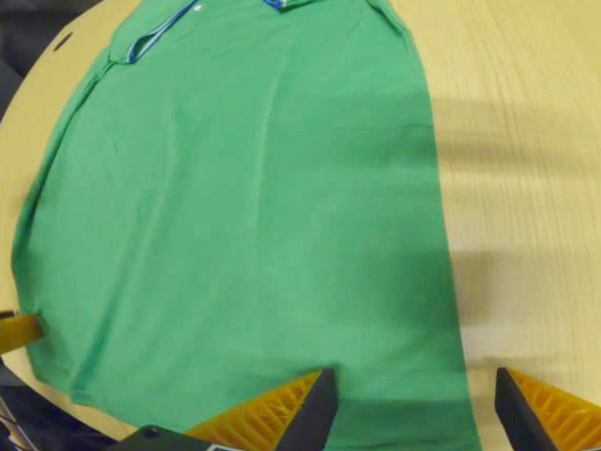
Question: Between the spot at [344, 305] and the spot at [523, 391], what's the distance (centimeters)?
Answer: Approximately 8.9 centimeters.

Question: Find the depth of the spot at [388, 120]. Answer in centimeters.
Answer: Approximately 16.4 centimeters.

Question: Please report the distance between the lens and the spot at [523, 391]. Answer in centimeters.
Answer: Approximately 9.4 centimeters.

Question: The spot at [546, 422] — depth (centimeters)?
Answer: Approximately 7.0 centimeters.

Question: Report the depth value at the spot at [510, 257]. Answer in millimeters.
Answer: Approximately 130 millimeters.

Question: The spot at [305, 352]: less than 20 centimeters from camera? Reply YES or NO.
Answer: YES.

